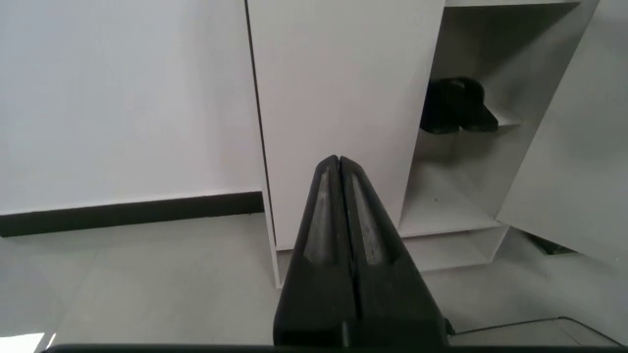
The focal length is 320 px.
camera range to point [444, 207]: 28in
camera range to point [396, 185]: 23in
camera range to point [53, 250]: 29in
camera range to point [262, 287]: 27in
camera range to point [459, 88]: 25in
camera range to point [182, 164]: 31in
